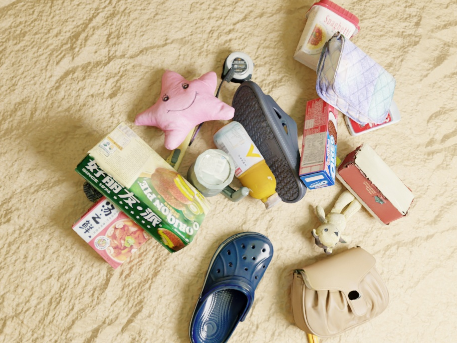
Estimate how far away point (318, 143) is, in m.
0.917
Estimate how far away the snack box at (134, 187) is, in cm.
84.4
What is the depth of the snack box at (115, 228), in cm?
85.7
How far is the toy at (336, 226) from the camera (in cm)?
97.0
